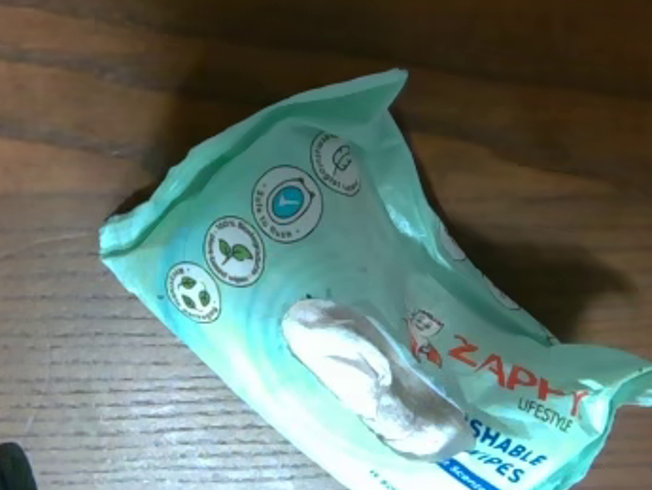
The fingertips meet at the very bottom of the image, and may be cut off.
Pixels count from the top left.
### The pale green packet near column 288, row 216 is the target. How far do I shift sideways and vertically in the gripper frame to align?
0.8 cm left, 3.0 cm up

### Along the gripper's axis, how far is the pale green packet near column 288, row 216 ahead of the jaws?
3.8 cm

